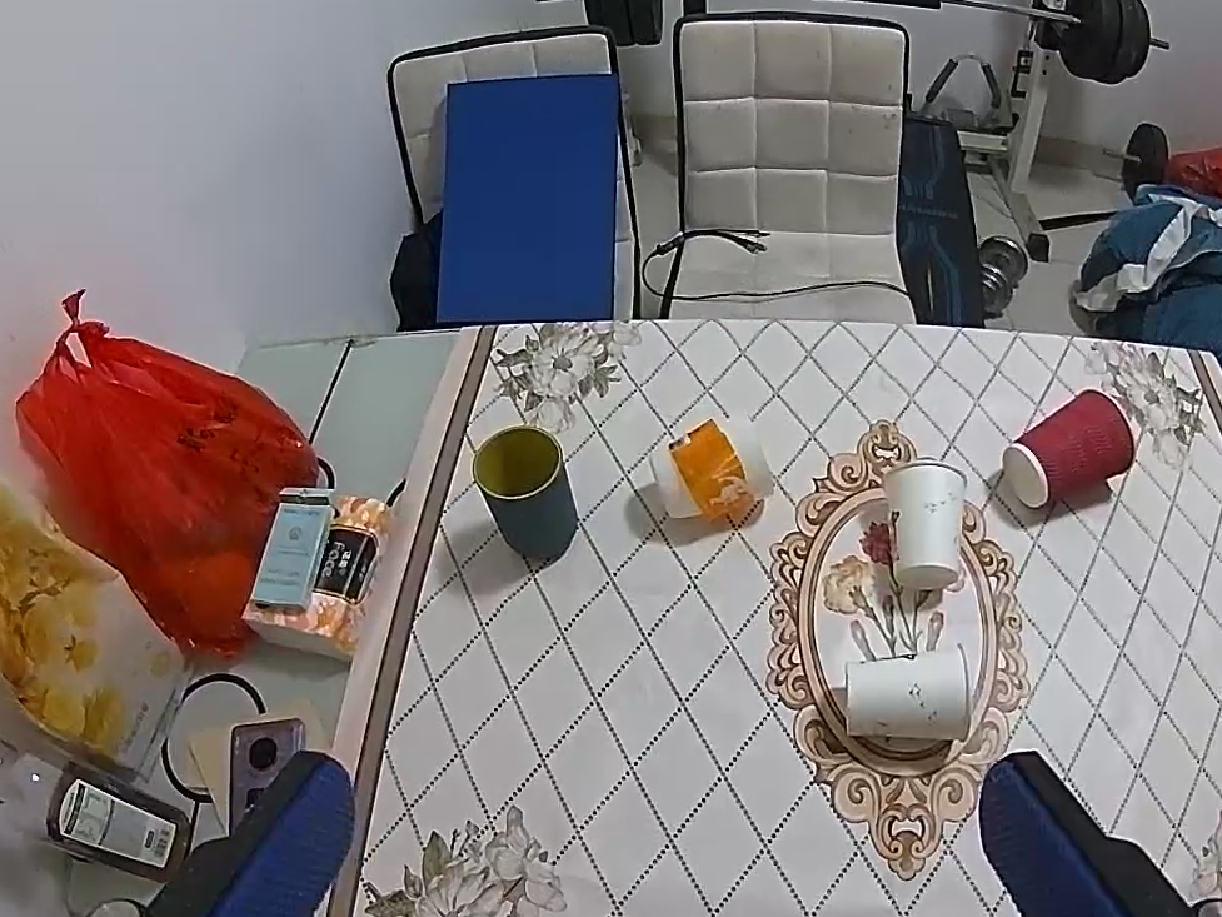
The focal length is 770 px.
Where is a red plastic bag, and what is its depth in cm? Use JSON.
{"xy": [166, 458], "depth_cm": 54.8}
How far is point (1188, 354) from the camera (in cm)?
74.5
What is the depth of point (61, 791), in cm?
40.3
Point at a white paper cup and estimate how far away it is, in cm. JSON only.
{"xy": [923, 492], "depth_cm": 59.0}
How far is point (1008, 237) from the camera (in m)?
1.964
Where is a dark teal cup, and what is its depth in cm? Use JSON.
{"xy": [520, 464], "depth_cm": 60.7}
